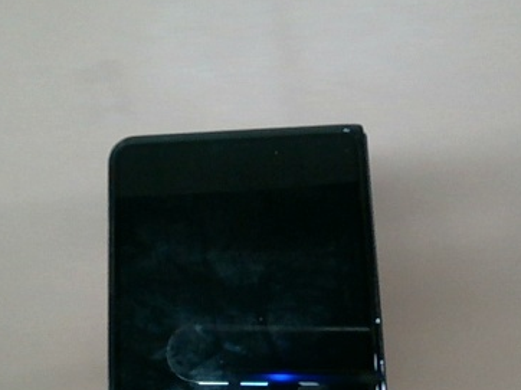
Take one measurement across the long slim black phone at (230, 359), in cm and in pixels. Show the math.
Actual size ≈ 6.7 cm
Endpoints: (110, 360), (383, 358)
Apparent size = sqrt((383 - 110)^2 + (360 - 358)^2) = 273 px
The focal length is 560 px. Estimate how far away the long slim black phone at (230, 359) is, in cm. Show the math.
Depth = focal length * actual size / apparent size = 560 * 6.7 / 273 = 13.7 cm
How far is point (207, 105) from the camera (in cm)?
28.2
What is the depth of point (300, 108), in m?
0.281
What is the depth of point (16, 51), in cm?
27.8
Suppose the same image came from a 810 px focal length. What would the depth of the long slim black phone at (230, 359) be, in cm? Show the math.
Depth = focal length * actual size / apparent size = 810 * 6.7 / 273 = 19.9 cm
